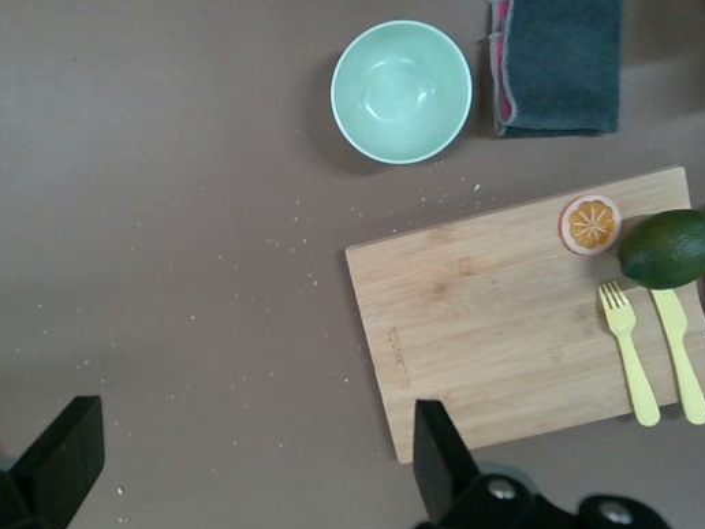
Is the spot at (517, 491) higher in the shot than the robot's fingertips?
no
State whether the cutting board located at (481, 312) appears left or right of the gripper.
right
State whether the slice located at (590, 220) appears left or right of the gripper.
right
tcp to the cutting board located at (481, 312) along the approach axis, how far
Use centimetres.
35.0 centimetres
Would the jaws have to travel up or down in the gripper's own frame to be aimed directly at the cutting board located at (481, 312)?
down
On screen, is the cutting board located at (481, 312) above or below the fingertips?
above
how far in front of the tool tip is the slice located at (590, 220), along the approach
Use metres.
0.337 metres
